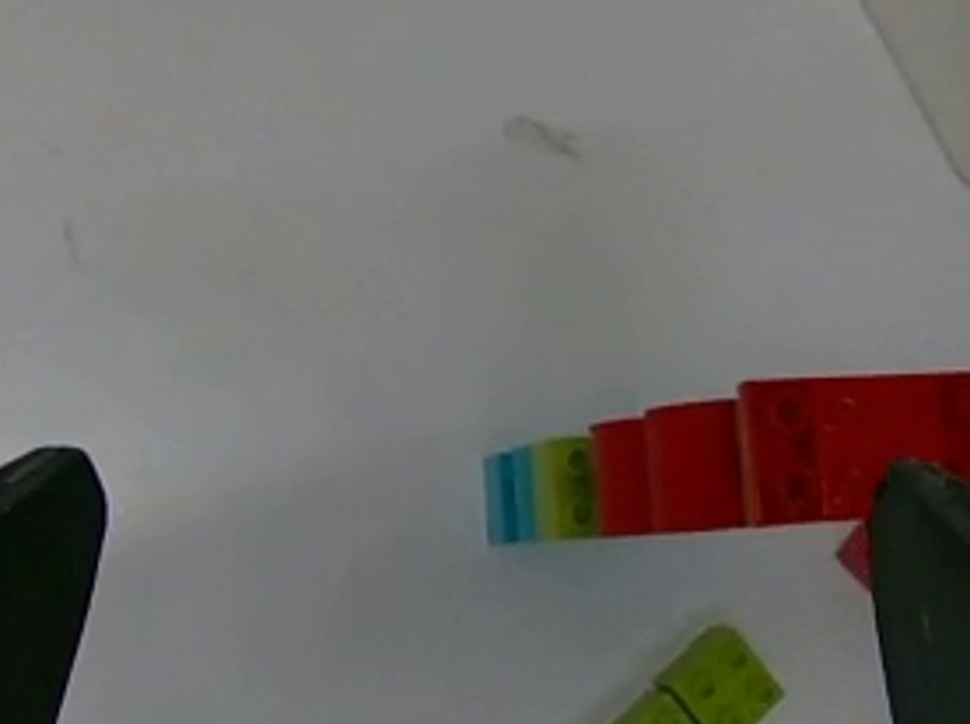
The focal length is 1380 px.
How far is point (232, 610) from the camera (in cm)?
45.7
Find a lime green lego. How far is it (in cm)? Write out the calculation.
Pixel: (716, 680)
Edges: (688, 647), (757, 721)
Apparent size = √((757 − 688)² + (721 − 647)²) = 101 px
Physical size ≈ 3.6 cm
Depth = focal length × physical size / apparent size = 1380 × 3.6 / 101 = 49.2 cm
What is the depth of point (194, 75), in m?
0.484
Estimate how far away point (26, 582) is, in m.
0.130
